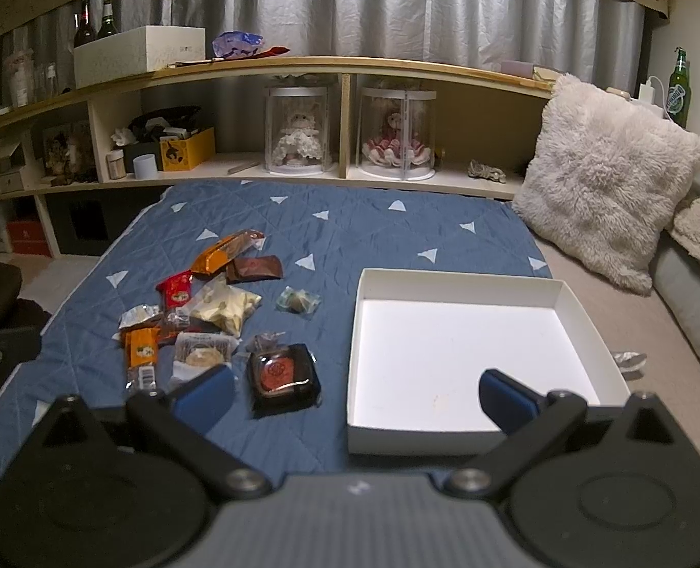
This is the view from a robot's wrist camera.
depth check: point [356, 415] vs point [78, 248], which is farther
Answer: Point [78, 248]
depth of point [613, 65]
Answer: Approximately 855 mm
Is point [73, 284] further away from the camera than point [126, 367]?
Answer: Yes
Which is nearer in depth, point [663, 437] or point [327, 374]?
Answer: Point [663, 437]
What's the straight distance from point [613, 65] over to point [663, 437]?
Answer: Approximately 1330 mm
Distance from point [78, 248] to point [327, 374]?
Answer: Approximately 1118 mm
